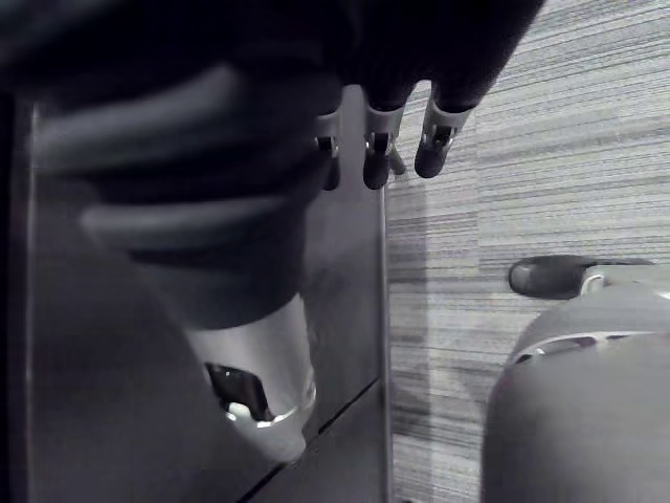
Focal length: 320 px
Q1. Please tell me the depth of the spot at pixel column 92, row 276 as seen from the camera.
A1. About 9.7 cm.

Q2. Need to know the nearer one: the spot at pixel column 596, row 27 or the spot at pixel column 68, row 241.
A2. The spot at pixel column 68, row 241, I think.

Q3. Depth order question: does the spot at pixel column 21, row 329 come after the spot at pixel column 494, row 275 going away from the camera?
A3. no

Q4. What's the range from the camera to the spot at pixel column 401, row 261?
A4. It's about 62.2 cm away.

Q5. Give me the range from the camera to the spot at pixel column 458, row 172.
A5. About 57.6 cm.

